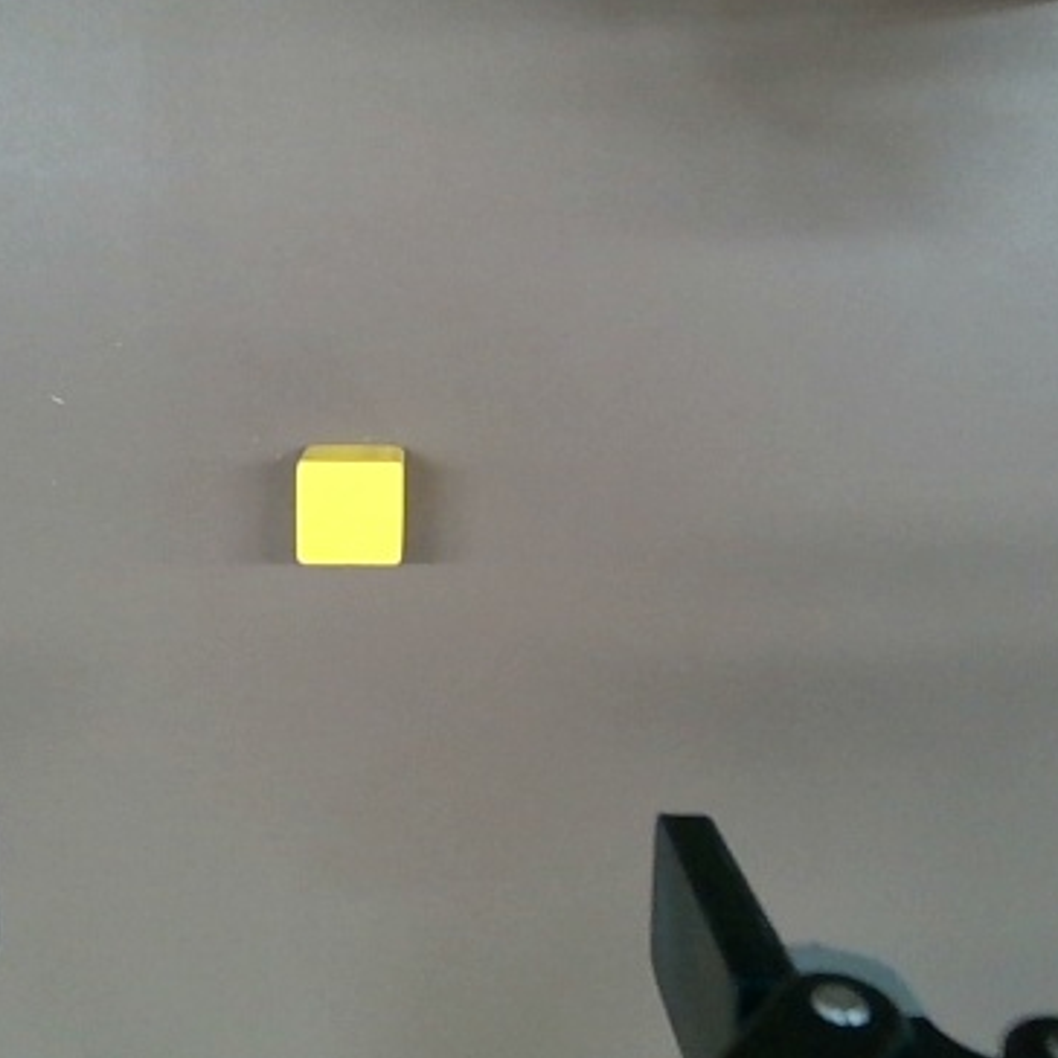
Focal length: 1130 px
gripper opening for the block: 0.05 metres
